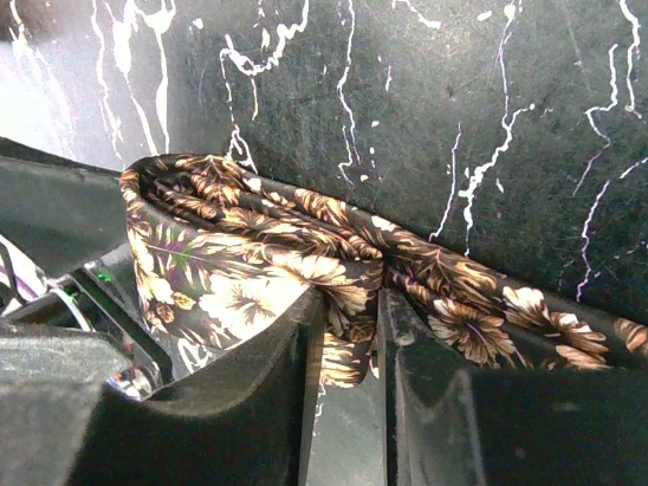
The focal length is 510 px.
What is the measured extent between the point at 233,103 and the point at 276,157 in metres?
0.024

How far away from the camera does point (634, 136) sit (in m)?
0.087

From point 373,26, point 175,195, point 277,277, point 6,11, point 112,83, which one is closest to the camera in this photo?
point 373,26

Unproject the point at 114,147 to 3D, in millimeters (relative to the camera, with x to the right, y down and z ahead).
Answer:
(-99, -46, 253)

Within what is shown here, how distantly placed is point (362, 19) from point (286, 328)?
7.3 cm

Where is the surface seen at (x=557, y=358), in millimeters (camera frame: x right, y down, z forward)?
(51, 25, 107)

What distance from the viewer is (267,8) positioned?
14.1cm

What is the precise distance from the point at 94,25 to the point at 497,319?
197 mm

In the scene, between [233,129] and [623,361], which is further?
[233,129]

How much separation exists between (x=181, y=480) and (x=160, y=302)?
12.1 cm

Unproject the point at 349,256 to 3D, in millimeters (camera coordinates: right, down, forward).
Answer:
(7, 4, 140)

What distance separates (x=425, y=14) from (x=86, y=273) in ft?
1.155

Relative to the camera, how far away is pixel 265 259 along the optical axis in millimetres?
144

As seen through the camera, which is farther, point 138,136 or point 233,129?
point 138,136

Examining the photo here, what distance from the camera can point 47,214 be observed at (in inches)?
8.76

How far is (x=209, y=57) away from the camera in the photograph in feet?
0.555

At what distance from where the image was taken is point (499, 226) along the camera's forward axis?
0.381ft

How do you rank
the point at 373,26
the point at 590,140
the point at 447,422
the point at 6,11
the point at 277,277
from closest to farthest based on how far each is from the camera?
the point at 447,422
the point at 590,140
the point at 373,26
the point at 277,277
the point at 6,11

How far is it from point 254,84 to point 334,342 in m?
0.081

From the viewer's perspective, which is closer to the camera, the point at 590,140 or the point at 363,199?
the point at 590,140

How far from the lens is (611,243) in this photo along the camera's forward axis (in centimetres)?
9.8

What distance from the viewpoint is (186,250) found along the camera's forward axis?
0.155m

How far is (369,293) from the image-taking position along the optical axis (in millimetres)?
137
